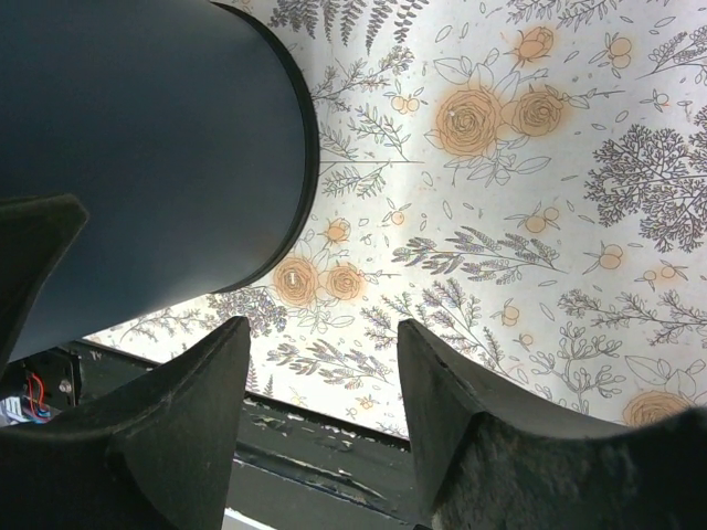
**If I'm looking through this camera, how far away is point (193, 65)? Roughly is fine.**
approx. 25 cm

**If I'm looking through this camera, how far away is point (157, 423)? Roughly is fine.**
approx. 7 cm

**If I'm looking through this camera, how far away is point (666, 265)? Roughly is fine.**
approx. 29 cm

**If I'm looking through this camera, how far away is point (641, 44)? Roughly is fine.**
approx. 27 cm

